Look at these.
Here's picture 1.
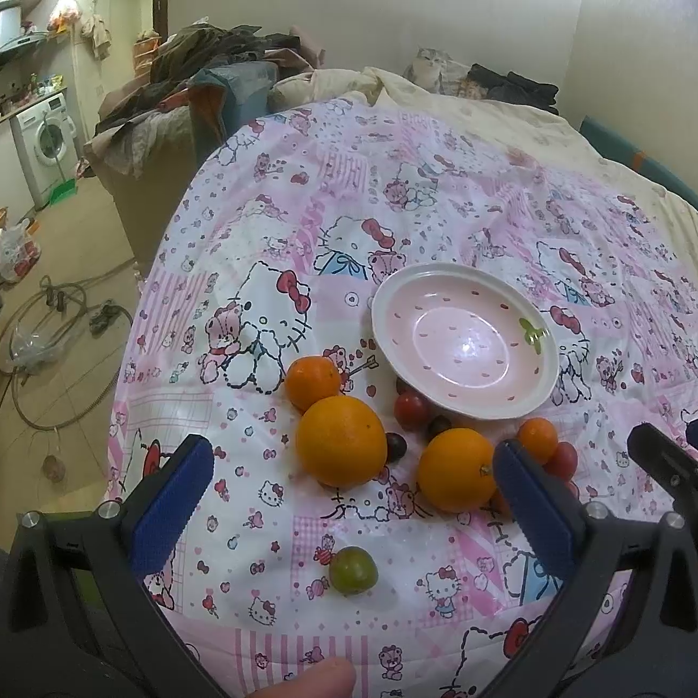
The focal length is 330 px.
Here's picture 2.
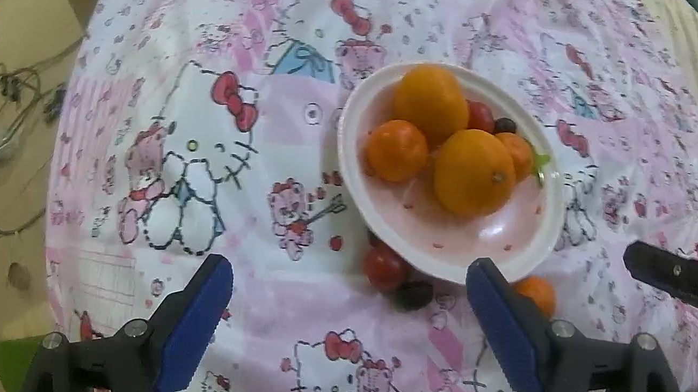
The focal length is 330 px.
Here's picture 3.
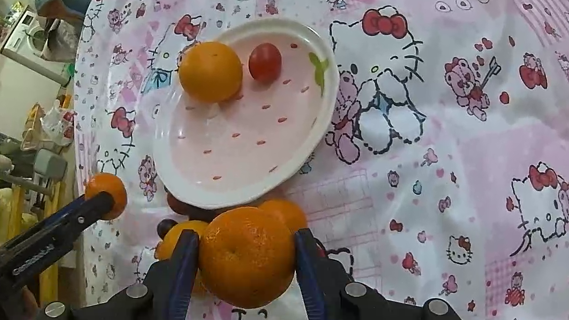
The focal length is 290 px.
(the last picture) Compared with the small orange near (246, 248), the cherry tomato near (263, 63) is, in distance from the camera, farther.
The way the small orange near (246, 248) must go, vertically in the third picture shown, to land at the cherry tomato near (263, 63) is up.
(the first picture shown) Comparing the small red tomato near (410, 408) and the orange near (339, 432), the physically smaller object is the small red tomato.
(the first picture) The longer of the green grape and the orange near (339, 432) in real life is the orange.
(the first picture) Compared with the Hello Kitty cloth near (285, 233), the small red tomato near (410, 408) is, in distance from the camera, closer.
